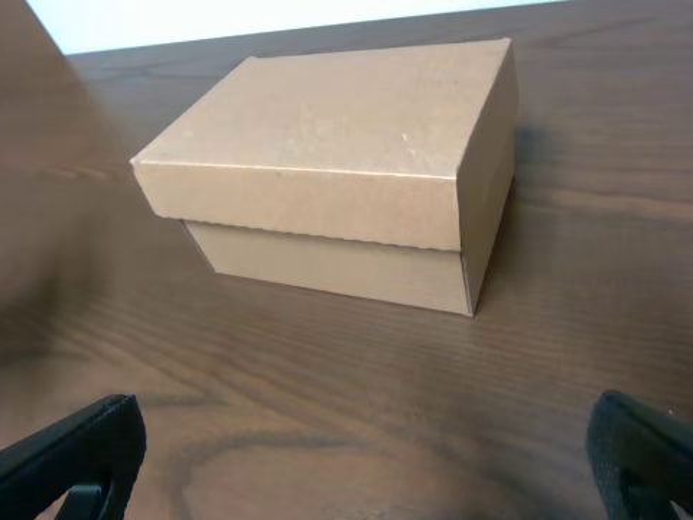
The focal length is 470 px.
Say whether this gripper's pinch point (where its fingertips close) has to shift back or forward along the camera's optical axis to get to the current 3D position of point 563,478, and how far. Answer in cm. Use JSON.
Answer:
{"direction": "forward", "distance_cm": 10.1}

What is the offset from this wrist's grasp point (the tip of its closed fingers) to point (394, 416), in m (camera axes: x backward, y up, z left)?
(-0.141, -0.045, -0.022)

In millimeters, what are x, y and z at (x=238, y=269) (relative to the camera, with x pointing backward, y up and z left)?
(-324, -6, 73)

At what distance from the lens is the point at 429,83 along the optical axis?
9.96 inches

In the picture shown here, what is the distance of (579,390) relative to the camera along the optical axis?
0.219 meters

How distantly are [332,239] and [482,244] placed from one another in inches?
3.29

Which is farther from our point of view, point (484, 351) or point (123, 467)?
point (484, 351)

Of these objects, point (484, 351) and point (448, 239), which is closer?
point (448, 239)

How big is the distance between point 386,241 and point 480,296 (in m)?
0.074

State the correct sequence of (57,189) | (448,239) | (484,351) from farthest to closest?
(57,189), (484,351), (448,239)

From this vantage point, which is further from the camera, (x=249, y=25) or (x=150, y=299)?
(x=249, y=25)

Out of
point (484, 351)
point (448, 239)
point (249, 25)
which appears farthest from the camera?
point (249, 25)

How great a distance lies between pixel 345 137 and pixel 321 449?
15.6cm

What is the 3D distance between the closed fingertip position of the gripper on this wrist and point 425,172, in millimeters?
128

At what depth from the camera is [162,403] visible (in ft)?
0.923

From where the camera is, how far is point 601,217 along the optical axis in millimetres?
286

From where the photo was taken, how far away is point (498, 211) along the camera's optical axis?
29.4 centimetres

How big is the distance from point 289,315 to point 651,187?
246mm

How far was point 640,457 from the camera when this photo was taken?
7.7cm

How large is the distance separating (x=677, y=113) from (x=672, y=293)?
0.173 meters

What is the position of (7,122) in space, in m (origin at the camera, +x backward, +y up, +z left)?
(-0.718, 0.208, 0.511)

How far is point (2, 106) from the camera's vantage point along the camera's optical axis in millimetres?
787

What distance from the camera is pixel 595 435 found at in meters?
0.092

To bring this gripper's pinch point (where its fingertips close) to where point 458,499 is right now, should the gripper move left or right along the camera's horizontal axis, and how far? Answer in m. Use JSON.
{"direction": "right", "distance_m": 0.046}

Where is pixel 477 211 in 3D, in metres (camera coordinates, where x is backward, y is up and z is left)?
(-0.236, 0.025, -0.067)

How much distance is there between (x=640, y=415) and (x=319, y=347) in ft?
0.692

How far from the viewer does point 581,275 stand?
0.858 feet
